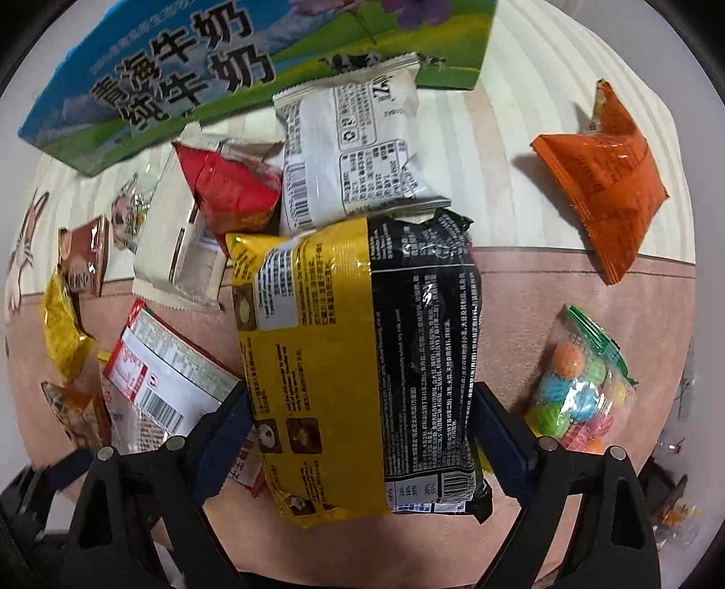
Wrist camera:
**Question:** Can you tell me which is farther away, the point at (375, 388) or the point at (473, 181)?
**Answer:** The point at (473, 181)

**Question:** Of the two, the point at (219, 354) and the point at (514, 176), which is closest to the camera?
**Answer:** The point at (514, 176)

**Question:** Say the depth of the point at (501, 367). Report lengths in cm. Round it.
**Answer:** 13 centimeters

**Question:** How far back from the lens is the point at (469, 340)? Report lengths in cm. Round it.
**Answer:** 9 centimeters

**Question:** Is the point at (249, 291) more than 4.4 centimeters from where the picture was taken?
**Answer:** Yes

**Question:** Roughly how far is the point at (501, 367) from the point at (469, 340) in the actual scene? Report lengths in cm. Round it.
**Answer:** 6 centimeters

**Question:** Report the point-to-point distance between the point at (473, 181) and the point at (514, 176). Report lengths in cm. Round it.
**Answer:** 3 centimeters

